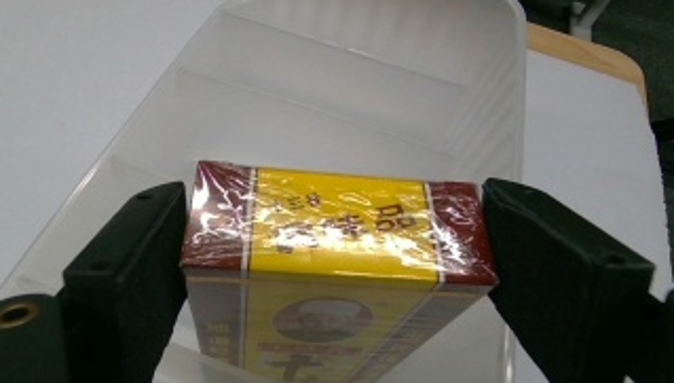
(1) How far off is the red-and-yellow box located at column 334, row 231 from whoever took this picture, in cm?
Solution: 7.5cm.
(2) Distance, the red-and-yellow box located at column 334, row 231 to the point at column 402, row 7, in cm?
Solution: 19.4cm.
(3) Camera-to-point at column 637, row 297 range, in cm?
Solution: 6.7cm.
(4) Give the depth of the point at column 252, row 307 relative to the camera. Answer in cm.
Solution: 8.3cm.
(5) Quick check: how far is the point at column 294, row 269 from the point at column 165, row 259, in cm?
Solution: 2.2cm.
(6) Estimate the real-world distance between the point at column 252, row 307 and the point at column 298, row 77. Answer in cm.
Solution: 17.8cm.
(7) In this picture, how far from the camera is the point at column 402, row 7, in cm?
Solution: 23.7cm.
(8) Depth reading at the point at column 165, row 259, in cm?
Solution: 7.3cm.
